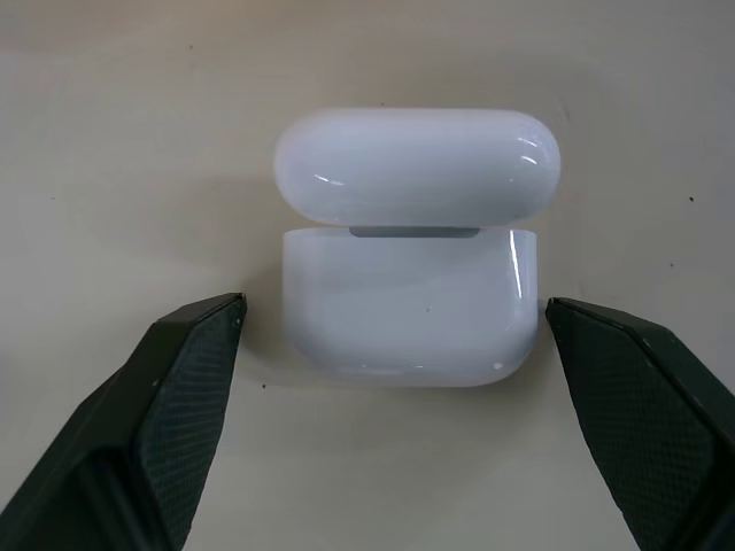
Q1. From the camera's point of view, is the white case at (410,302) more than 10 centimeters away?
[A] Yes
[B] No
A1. [B] No

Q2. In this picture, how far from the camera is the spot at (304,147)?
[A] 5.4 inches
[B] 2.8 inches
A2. [B] 2.8 inches

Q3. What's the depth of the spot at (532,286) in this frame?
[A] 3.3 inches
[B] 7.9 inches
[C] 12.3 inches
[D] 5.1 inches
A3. [A] 3.3 inches

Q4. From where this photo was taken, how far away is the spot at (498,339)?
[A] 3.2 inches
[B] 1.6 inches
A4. [A] 3.2 inches

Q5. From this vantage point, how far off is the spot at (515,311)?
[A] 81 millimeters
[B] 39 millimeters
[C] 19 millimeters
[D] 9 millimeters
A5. [A] 81 millimeters

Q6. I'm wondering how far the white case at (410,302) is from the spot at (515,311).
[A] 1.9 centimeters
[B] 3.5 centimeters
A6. [A] 1.9 centimeters

